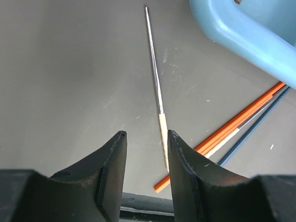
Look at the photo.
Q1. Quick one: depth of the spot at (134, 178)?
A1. 25.0 cm

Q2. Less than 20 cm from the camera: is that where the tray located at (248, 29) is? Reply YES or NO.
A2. YES

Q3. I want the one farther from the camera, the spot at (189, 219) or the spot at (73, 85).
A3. the spot at (73, 85)

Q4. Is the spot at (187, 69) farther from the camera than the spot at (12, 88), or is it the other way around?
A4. the spot at (187, 69)

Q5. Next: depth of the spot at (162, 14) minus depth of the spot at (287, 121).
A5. -10.3 cm

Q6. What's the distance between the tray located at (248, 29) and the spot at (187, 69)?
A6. 10.2 cm

